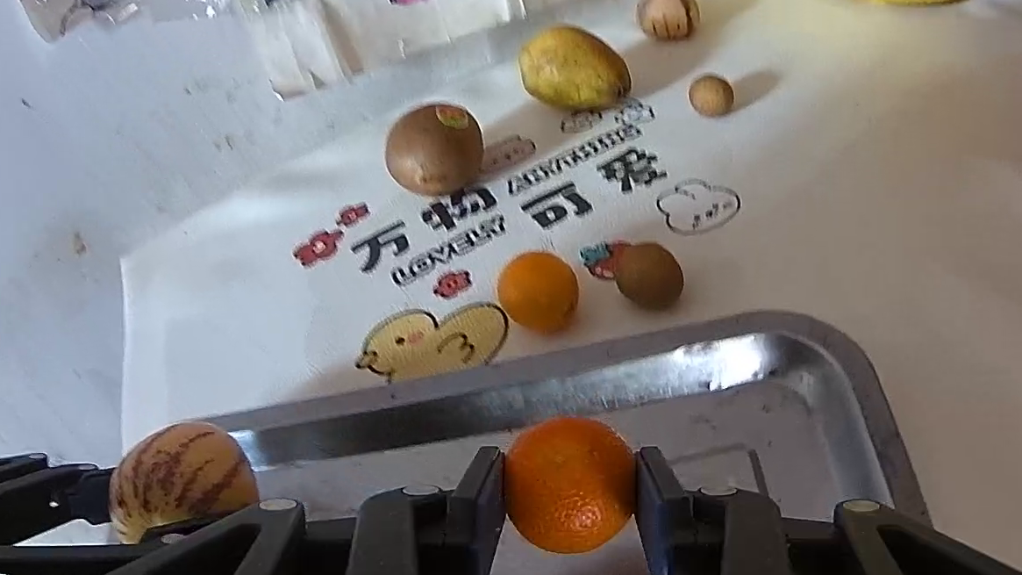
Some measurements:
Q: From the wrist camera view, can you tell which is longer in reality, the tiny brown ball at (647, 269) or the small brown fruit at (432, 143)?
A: The small brown fruit
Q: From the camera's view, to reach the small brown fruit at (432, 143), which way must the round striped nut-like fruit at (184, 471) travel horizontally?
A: Right
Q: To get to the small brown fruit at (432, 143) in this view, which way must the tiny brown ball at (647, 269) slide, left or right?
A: Left
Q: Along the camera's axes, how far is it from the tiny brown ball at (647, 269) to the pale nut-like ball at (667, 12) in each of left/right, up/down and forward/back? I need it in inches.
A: Right 1.5 in, up 7.9 in, forward 6.8 in
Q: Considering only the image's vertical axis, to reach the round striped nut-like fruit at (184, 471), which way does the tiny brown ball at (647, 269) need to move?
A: Down
